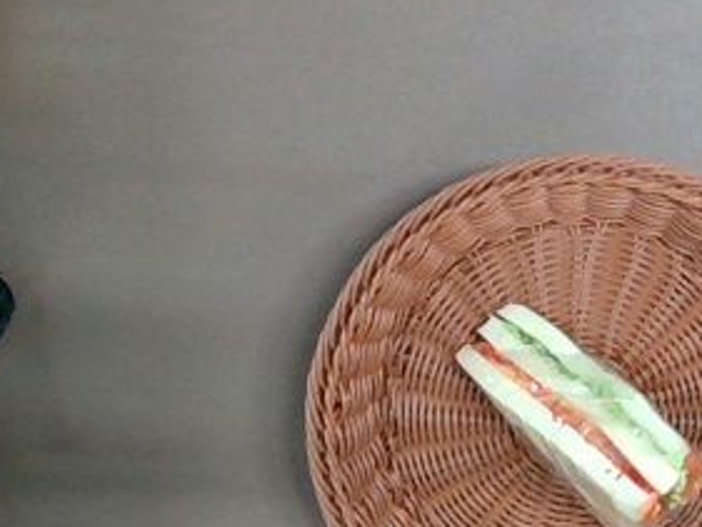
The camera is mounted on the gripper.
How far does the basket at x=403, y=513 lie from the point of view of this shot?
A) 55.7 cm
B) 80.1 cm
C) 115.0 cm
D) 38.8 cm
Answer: A
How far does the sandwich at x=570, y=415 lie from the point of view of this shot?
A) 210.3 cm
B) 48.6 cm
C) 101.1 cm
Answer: B
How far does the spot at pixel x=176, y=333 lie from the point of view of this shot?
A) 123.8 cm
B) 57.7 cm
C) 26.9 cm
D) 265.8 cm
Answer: B
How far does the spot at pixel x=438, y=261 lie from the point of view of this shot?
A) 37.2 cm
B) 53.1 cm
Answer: B
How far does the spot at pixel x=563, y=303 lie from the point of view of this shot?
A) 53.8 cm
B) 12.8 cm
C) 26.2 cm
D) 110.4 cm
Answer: A
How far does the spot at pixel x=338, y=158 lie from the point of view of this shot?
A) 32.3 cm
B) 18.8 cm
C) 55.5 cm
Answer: C
